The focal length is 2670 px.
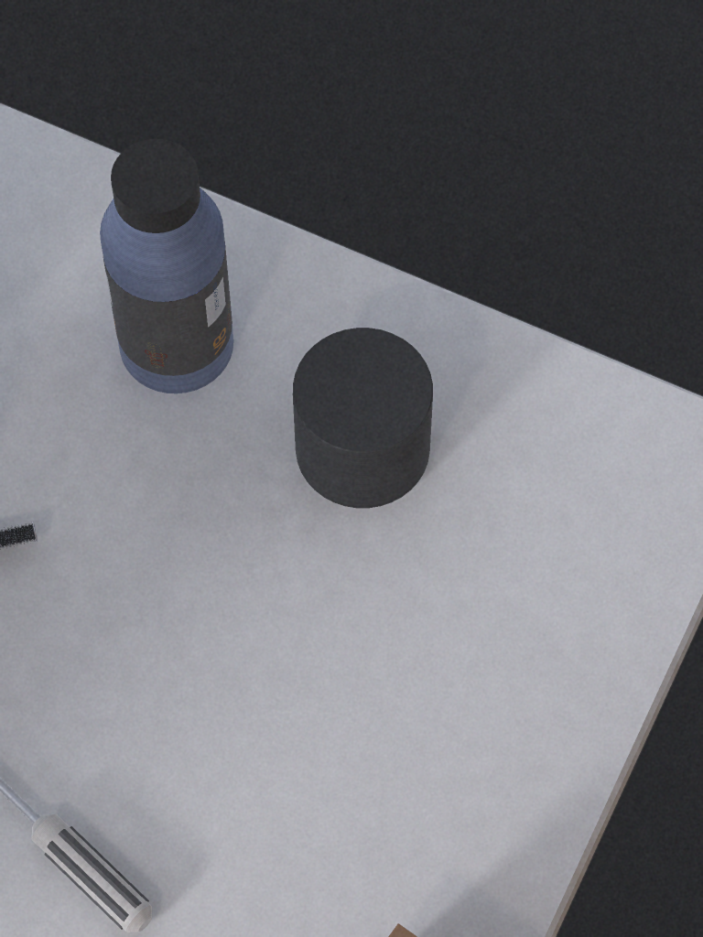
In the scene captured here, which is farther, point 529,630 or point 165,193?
point 529,630

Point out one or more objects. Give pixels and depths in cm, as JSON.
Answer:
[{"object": "screwdriver", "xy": [85, 866], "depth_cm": 91.9}]

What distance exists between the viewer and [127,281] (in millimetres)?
940

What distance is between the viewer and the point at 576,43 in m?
2.08

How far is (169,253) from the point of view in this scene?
92.6cm

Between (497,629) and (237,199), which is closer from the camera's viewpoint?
(497,629)

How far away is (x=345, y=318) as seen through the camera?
102.5 cm

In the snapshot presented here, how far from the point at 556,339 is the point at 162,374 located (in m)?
0.15

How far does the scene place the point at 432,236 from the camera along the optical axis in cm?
200.2

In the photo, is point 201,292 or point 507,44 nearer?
point 201,292

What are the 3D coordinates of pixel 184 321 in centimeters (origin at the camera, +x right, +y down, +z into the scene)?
(-6.0, -5.3, 96.1)

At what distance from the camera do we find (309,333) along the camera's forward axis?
1022 millimetres

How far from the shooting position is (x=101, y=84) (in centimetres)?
206.0

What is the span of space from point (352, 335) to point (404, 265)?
1.03m

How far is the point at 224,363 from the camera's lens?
1.01 meters

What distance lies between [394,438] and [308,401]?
34 mm

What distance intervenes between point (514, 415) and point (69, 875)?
0.24 meters

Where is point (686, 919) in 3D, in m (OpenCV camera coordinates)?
(0.223, 0.301, 1.777)
